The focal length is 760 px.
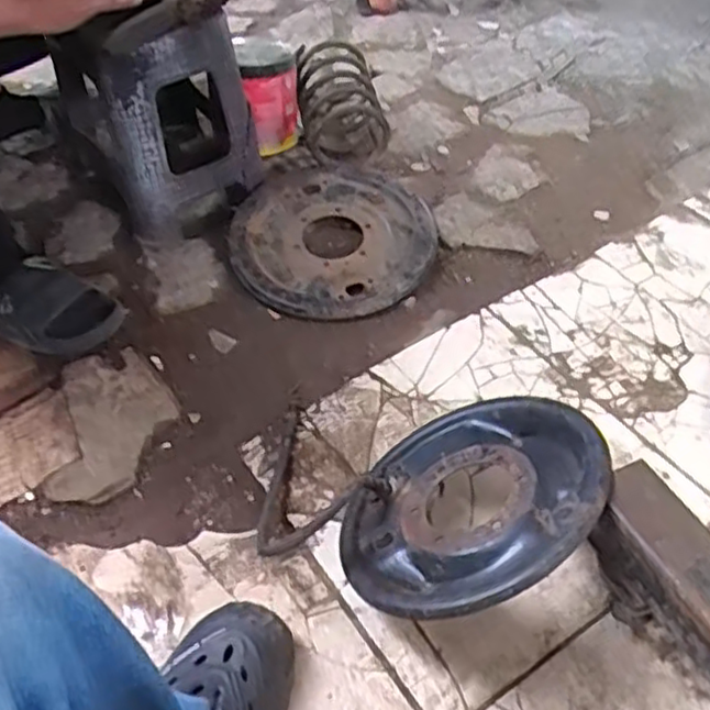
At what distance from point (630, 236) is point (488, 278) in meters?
0.23

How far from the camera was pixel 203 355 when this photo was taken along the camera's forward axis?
100.7 centimetres

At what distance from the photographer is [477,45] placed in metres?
1.56

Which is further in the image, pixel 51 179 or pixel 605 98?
pixel 605 98

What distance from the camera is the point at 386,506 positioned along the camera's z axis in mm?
789

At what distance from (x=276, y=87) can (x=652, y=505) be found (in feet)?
2.91

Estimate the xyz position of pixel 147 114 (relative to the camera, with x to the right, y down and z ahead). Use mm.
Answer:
(-271, -314, 983)

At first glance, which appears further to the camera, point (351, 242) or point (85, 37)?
point (351, 242)

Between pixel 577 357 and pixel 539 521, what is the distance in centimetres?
36.7

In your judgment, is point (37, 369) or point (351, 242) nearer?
point (37, 369)

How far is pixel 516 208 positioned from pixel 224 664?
2.576 ft

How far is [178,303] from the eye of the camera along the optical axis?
3.490ft

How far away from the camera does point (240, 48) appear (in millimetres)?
1160

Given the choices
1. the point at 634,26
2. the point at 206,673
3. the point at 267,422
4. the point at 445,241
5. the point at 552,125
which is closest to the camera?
the point at 206,673

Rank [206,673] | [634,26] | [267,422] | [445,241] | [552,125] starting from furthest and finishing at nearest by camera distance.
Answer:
[634,26] → [552,125] → [445,241] → [267,422] → [206,673]

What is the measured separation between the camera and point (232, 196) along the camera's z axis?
1.16 meters

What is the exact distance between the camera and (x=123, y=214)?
118.8 cm

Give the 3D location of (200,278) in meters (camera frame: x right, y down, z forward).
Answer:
(-0.225, -0.112, 1.101)

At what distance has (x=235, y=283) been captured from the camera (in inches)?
43.19

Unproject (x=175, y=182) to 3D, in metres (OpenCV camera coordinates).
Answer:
(-0.257, -0.247, 1.078)

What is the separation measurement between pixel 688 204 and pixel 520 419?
60.4cm

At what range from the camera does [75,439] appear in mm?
889

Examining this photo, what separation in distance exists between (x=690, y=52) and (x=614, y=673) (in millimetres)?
1234
